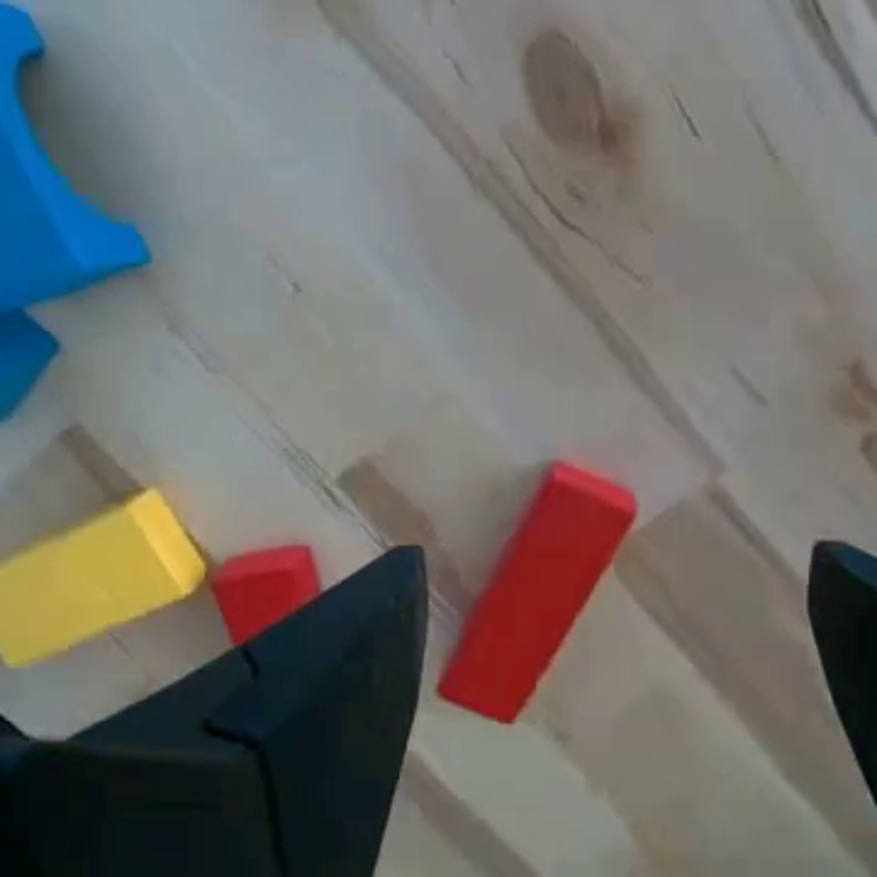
The approach-axis offset between the TCP and the red bar is 9 cm.
Relative to the gripper, the red bar is on the left.
Going by the hand-eye camera, the hand must shift toward the red bar down.
